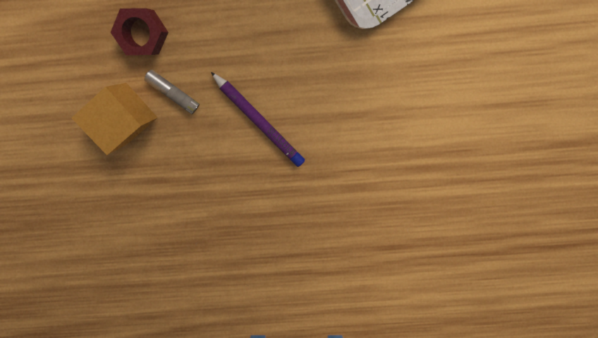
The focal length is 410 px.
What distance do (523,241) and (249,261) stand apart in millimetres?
240

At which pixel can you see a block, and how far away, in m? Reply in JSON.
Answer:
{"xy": [114, 117], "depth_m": 0.295}

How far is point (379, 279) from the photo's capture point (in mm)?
369

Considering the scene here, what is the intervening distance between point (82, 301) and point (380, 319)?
0.276 metres

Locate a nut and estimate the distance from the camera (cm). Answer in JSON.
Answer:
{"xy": [126, 36], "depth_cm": 30.3}

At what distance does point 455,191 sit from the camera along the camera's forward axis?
13.55 inches

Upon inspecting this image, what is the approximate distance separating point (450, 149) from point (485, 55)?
0.076 meters

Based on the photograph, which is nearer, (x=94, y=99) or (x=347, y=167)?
(x=94, y=99)

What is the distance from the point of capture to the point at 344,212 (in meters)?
0.351

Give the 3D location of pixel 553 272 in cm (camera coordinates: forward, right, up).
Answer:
(36.4, 22.5, -9.2)

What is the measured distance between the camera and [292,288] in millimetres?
373

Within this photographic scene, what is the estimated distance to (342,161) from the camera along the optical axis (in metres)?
0.338

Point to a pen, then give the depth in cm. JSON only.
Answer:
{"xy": [259, 120], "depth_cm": 32.1}

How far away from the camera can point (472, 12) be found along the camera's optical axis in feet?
0.997

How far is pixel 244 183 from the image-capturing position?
34.5 cm

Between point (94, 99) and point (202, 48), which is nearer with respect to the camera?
point (94, 99)

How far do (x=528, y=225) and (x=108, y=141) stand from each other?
13.65 inches

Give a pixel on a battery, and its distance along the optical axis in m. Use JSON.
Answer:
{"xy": [171, 91], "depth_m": 0.314}

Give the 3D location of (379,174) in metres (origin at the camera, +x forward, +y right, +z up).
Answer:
(0.341, 0.066, -0.004)

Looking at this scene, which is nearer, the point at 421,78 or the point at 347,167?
the point at 421,78

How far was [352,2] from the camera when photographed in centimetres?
30.1
